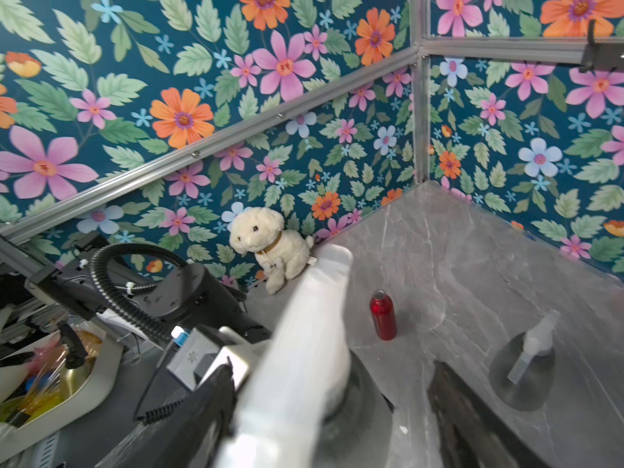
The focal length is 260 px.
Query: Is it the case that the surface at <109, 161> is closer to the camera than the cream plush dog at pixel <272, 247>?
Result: Yes.
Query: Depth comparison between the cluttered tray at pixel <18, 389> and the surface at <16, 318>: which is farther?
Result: The surface at <16, 318>.
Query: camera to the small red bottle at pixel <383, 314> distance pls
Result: 51.8 cm.
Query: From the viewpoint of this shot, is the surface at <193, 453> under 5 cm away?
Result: No.
